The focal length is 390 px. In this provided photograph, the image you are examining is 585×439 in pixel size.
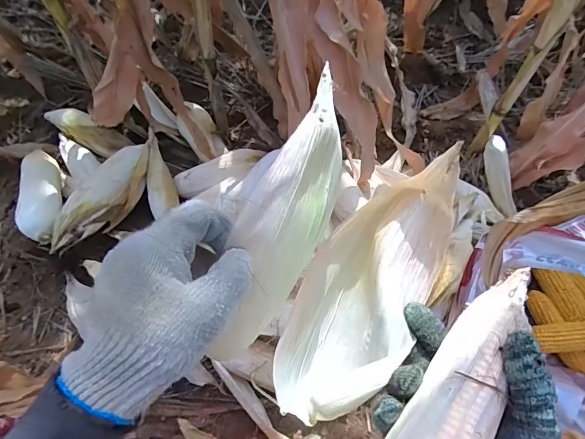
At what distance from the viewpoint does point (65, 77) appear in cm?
107.1

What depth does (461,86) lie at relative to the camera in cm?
118.0

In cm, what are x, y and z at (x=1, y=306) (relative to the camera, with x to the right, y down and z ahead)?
(-56.2, 16.9, 76.0)

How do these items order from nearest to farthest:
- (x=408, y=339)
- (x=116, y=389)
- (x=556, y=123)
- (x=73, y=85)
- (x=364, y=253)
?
(x=116, y=389), (x=408, y=339), (x=364, y=253), (x=556, y=123), (x=73, y=85)

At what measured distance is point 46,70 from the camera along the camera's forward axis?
1.056m

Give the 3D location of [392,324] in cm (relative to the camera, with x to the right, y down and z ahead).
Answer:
(7.8, 8.2, 30.2)

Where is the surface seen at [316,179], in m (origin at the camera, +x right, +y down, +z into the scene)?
(0.018, -0.030, 0.295)

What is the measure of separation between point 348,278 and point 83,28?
30.70 inches

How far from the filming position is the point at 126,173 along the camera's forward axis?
82.3cm

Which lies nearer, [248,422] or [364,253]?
[364,253]

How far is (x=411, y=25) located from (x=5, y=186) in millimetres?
1116

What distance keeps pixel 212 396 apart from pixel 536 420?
556 mm

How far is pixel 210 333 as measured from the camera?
0.227m

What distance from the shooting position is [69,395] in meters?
0.209

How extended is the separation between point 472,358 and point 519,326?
4.2 cm

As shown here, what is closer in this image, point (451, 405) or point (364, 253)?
point (451, 405)

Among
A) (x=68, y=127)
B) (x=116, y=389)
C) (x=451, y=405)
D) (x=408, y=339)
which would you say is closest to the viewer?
(x=116, y=389)

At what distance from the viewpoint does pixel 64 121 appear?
966 millimetres

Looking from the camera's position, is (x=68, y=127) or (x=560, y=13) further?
(x=68, y=127)

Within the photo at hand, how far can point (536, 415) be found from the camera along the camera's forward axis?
0.758 ft

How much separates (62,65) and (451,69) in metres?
1.097

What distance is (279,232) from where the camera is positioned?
0.916 ft

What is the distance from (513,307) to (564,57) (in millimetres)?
632
